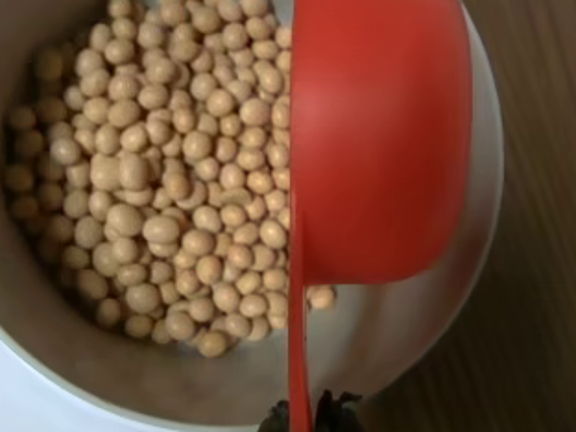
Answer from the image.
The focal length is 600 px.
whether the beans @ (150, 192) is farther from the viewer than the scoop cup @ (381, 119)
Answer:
Yes.
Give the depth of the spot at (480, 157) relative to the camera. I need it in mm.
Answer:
136 millimetres.
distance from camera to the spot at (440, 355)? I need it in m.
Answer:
0.221 metres.
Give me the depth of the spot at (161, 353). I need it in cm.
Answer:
14.4 centimetres.
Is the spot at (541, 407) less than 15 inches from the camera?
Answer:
Yes.
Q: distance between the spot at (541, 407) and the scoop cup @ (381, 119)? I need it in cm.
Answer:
18.8 centimetres.
